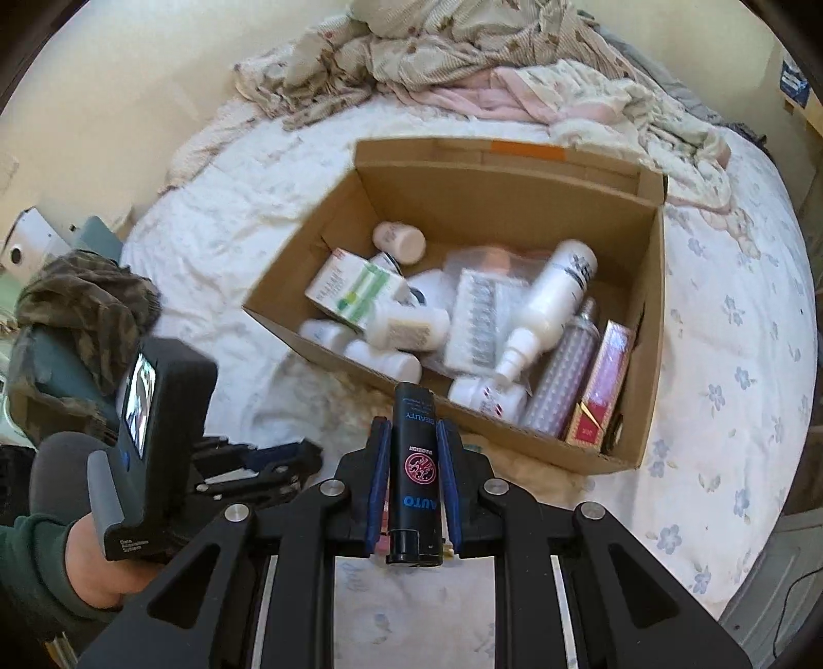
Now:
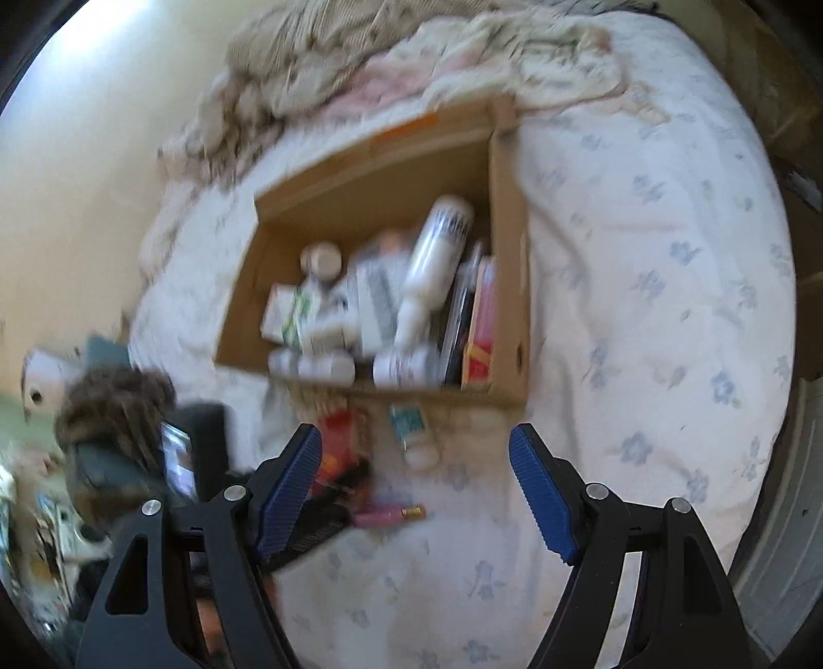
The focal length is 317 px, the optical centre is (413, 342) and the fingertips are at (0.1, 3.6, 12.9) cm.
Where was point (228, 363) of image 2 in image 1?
[258, 311]
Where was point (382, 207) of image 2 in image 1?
[498, 220]
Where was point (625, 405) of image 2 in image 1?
[672, 498]
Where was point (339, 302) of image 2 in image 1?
[416, 298]
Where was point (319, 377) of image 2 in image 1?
[378, 370]
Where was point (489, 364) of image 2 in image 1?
[598, 432]
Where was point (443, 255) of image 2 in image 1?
[570, 301]
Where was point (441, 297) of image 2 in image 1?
[553, 342]
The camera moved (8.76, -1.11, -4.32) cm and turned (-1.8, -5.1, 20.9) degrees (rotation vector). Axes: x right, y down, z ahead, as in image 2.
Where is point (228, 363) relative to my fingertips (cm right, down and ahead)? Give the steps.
Match in image 1: (258, 311)
Lens distortion: too large to triangulate
Depth: about 29.5 cm
Right of the camera: about -19.7 cm
Down from the camera: about 2.2 cm
Offset = (right, down, depth) - fingertips = (-19.7, 2.2, 29.5) - (0.1, 3.6, 12.9) = (-19.8, -1.4, 16.6) cm
Would closing now pinch that exact spot? no
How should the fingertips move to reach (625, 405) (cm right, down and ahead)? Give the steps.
Match in image 1: (672, 498)
Lens distortion: too large to triangulate
Depth: about 18.3 cm
Right of the camera: about 14.9 cm
Down from the camera: about 4.4 cm
Offset = (right, down, depth) - fingertips = (14.9, 4.4, 18.3) - (0.1, 3.6, 12.9) = (14.8, 0.8, 5.4) cm
Would closing now pinch that exact spot? no
